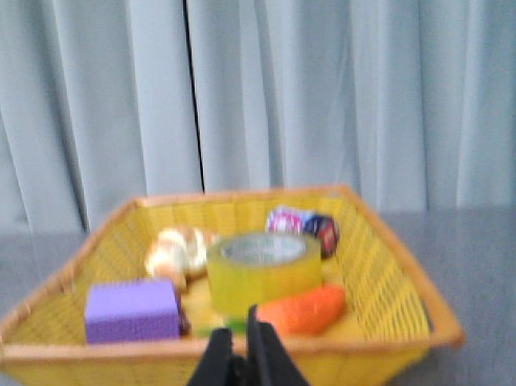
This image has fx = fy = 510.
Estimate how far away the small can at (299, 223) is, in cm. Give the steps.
Real span ≈ 8.8 cm
Edge pixels: (272, 211), (337, 241)
Apparent span = sqrt((337 - 272)^2 + (241 - 211)^2) = 72 px
Depth = focal length * real span / apparent span = 510 * 8.8 / 72 = 62.3 cm
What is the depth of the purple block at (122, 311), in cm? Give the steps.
Real span ≈ 6.0 cm
Edge pixels: (86, 314), (178, 308)
Apparent span = sqrt((178 - 86)^2 + (314 - 308)^2) = 92 px
Depth = focal length * real span / apparent span = 510 * 6.0 / 92 = 33.3 cm
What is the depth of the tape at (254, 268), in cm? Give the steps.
Real span ≈ 10.4 cm
Edge pixels: (208, 280), (320, 264)
Apparent span = sqrt((320 - 208)^2 + (280 - 264)^2) = 113 px
Depth = focal length * real span / apparent span = 510 * 10.4 / 113 = 46.9 cm
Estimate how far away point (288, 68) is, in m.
0.72
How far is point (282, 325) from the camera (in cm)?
36.7
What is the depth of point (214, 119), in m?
0.76
